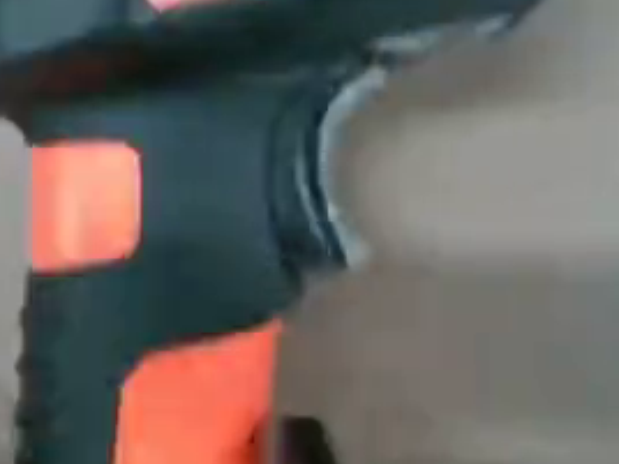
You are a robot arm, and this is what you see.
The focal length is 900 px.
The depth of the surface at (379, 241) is 18.6 centimetres.
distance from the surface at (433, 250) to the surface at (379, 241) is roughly 1.1 centimetres
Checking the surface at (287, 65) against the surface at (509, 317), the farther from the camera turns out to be the surface at (509, 317).
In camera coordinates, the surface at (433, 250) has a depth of 18.7 centimetres.
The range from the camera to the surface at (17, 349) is 18.4 centimetres.
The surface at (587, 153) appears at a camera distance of 18.8 centimetres.
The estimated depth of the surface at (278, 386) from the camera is 18.6 centimetres.
